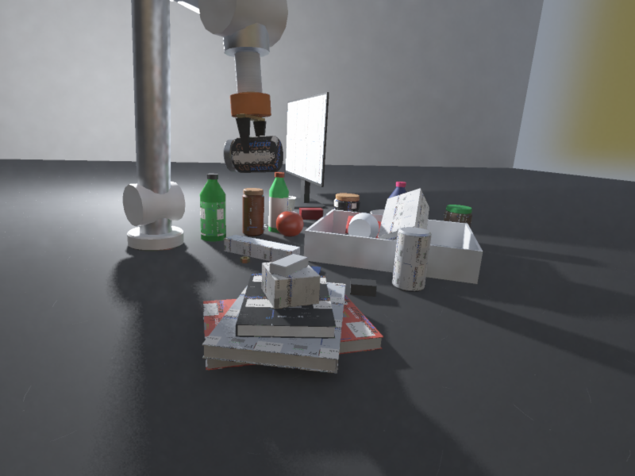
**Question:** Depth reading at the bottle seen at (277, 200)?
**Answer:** The depth of the bottle seen at (277, 200) is 1.159 meters.

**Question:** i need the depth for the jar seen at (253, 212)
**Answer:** The jar seen at (253, 212) is at a depth of 1.105 meters.

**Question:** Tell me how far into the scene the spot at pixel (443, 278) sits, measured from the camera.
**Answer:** The range from the camera to the spot at pixel (443, 278) is 0.864 meters.

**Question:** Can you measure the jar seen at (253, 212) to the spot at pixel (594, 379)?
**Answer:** The distance separating the jar seen at (253, 212) and the spot at pixel (594, 379) is roughly 0.852 meters.

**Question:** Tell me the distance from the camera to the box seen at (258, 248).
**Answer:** Along the camera's viewing axis, the box seen at (258, 248) is 0.925 meters out.

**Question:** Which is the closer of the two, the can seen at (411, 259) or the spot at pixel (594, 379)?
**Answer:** Between the spot at pixel (594, 379) and the can seen at (411, 259), the nearer to the camera turns out to be the spot at pixel (594, 379).

